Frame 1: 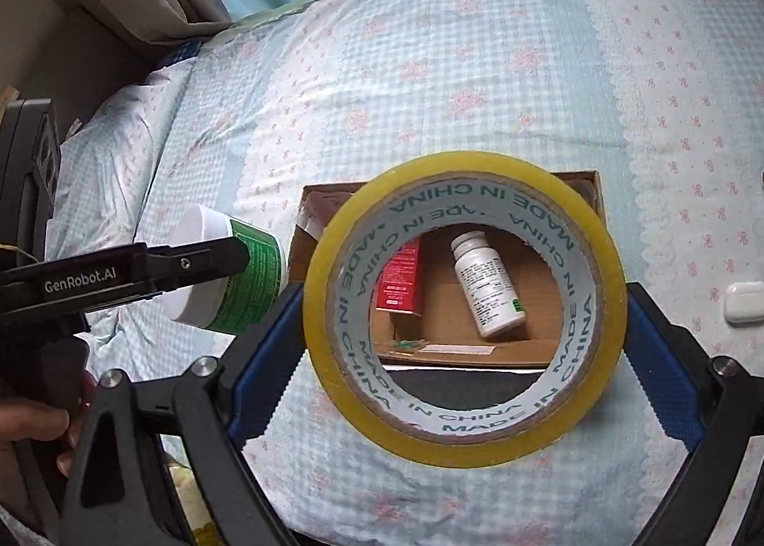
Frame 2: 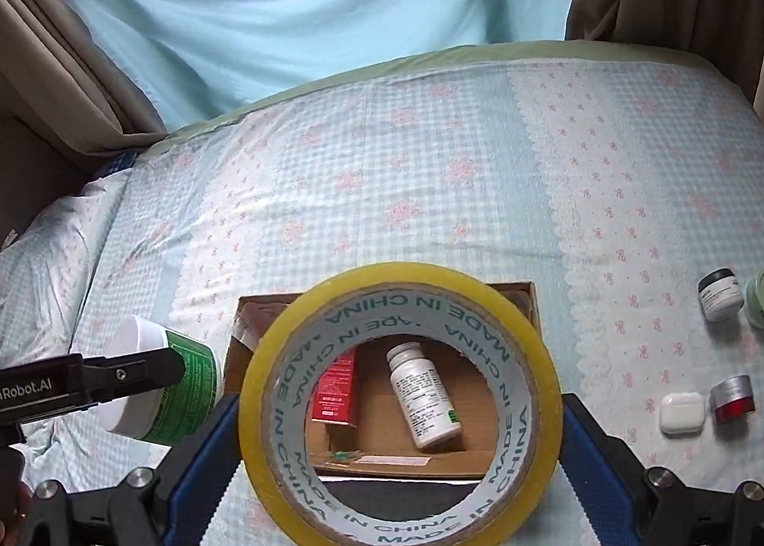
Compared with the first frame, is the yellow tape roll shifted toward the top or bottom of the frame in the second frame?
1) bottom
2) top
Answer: 1
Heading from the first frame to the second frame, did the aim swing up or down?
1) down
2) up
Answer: 2
